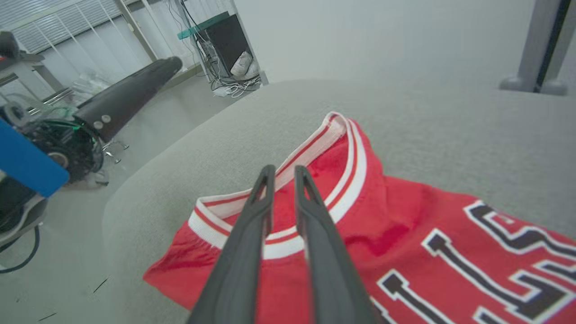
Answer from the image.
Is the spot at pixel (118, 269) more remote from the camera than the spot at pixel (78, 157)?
Yep.
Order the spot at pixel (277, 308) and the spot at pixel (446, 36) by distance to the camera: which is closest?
The spot at pixel (277, 308).
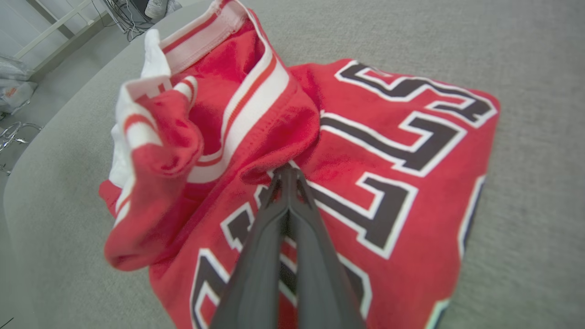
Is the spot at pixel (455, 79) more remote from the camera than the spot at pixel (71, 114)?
Nope.
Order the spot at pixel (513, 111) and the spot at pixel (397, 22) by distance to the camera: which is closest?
The spot at pixel (513, 111).
